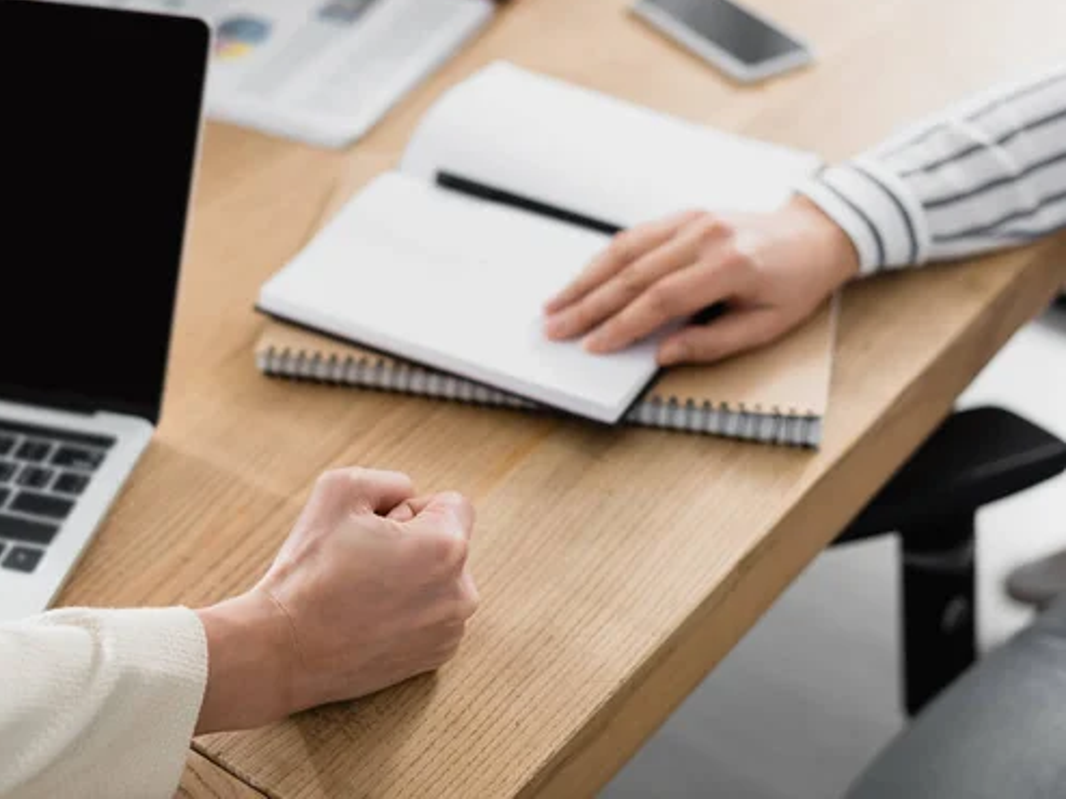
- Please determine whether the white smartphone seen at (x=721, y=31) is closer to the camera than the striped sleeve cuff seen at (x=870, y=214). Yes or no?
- no
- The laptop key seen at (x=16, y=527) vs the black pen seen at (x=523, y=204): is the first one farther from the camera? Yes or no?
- no
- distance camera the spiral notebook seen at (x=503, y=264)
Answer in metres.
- 1.150 metres.
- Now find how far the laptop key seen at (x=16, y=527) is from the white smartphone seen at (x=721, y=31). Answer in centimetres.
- Approximately 57.6 centimetres.
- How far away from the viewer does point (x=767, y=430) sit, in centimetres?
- It's roughly 107.7 centimetres from the lens.
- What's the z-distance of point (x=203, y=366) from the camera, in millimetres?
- Close to 1131 millimetres.
